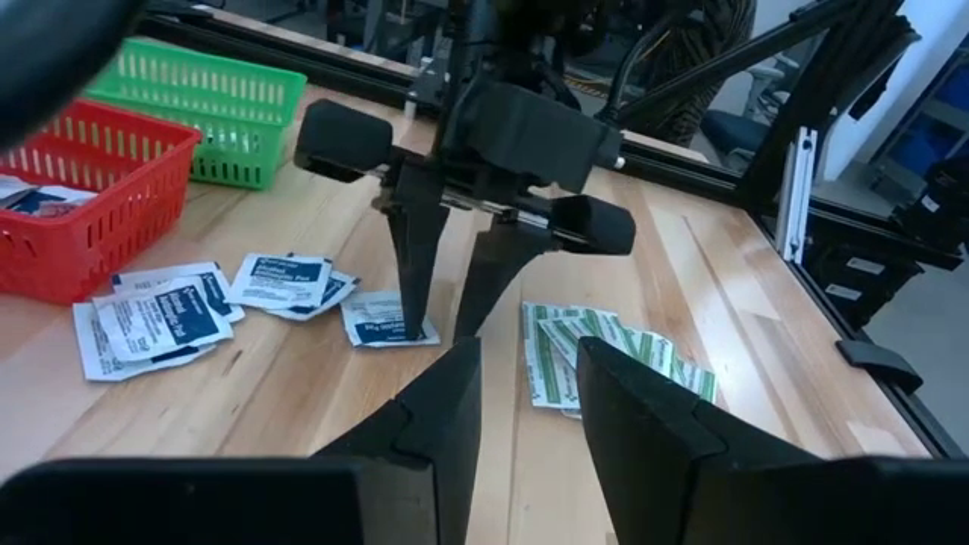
left or right of the jaws: the small white packet at pixel (371, 309) -> left
sideways and vertical correction to aim the gripper at the green basket at pixel (220, 96) in cm? Round it. -> left 22 cm, up 6 cm
Which way to the red basket at pixel (109, 152) from the tool tip, left or right? -> left
